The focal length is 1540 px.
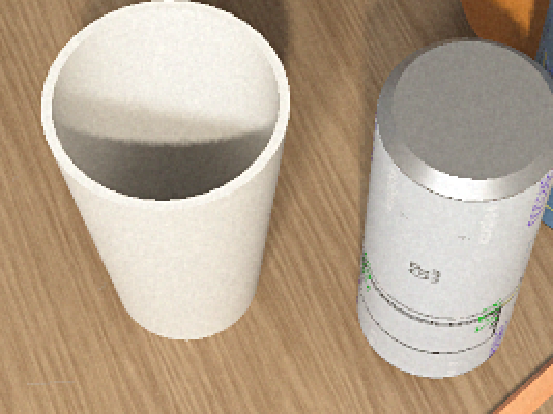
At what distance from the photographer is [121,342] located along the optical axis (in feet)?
1.748

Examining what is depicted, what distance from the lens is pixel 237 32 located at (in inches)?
18.05

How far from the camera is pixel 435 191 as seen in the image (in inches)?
16.22

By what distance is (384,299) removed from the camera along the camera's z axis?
0.487 metres

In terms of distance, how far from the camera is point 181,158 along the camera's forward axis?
52.3 cm

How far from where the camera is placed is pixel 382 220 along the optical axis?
45.0 centimetres

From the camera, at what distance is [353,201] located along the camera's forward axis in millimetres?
559

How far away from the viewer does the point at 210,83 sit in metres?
0.487
